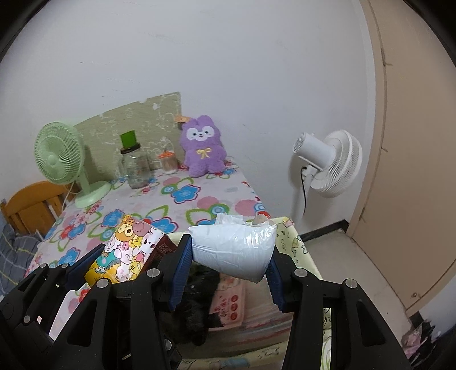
Splitting the image down the middle, would the right piece hold less or more of the green lid at (128, 138) than the left piece?
less
If the arm is centered on the green lid at (128, 138) and needs to be centered on the white plastic-wrapped soft pack at (231, 247), does it move left or right in the camera view?
right
If a lid made to fit the white plastic-wrapped soft pack at (231, 247) were put over the purple plush bunny at (200, 141), would it be too small?
yes
With only the camera's flash as light, would the white plastic-wrapped soft pack at (231, 247) receive less flash light than the green lid at (128, 138)?
no
If the purple plush bunny at (200, 141) and the white plastic-wrapped soft pack at (231, 247) were each packed in a box cut exactly to size, which box would the white plastic-wrapped soft pack at (231, 247) go into, the smaller box or the bigger box?
the smaller box
